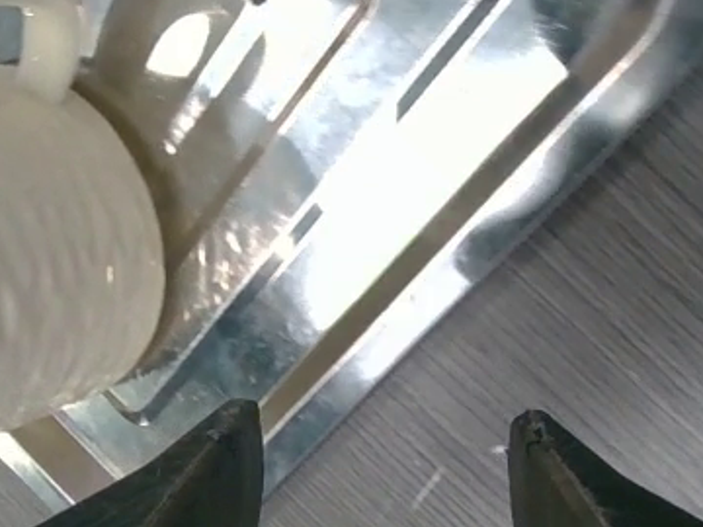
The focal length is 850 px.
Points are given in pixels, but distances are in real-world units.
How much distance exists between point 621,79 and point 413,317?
0.251 feet

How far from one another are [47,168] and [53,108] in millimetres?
22

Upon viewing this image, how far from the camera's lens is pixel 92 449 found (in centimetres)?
27.4

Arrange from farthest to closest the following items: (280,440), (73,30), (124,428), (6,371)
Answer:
(124,428) > (280,440) > (73,30) > (6,371)

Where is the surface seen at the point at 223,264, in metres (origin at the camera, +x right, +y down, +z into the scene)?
(-0.035, 0.001, 0.240)

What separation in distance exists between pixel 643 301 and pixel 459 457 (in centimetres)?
6.5

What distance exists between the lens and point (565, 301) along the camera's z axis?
204 mm

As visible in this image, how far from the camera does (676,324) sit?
194mm

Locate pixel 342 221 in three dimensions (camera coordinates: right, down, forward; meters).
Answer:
(-0.002, -0.011, 0.222)

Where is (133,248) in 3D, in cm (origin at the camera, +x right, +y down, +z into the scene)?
(-5.6, -0.3, 22.3)

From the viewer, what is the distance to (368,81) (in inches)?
8.32

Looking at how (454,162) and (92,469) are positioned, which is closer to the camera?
(454,162)

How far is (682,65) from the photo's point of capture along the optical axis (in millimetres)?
182

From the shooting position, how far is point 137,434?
266mm

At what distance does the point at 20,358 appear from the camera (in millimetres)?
195

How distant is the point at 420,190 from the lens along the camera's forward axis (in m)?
0.212

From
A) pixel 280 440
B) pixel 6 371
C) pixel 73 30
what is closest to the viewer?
pixel 6 371

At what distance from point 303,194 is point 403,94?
3.8cm

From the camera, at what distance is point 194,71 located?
23.0 centimetres

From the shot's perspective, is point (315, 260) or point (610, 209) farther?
point (315, 260)

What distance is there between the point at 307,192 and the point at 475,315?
54 millimetres

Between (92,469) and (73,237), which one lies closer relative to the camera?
(73,237)
